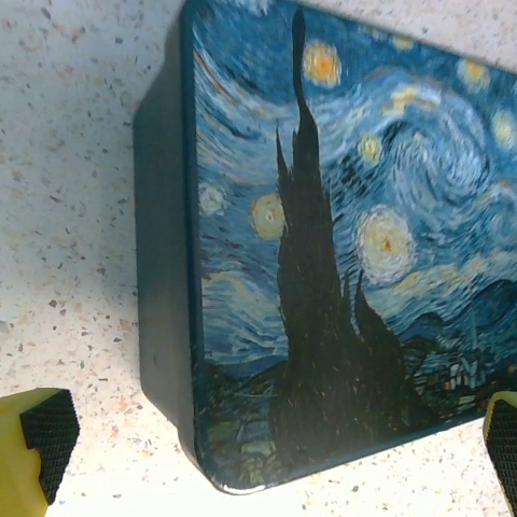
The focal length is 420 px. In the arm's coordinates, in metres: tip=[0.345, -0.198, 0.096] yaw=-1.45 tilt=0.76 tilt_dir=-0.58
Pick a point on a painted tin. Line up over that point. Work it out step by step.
Painted tin: at (379, 248)
Going straight down, the gripper lands at: (254, 401)
Gap right in the picture ≈ 0.040 m
Gap up in the picture ≈ 0.039 m
Picture right, in the arm's axes = (cos(yaw), sin(yaw)) = (cos(-1.45), sin(-1.45)) = (0.121, -0.993)
Picture up, in the arm's axes = (-sin(yaw), cos(yaw)) = (0.993, 0.121)
Move = gap right * picture right + gap up * picture up = 0.040 * (0.121, -0.993) + 0.039 * (0.993, 0.121) = (0.044, -0.035) m
New position = tip + move = (0.345, -0.198) + (0.044, -0.035) = (0.389, -0.233) m
Distance to move = sqrt(0.044^2 + (-0.035)^2) = 0.056 m
Already lined up (within 0.02 m)? 0.056 >= 0.02, so no
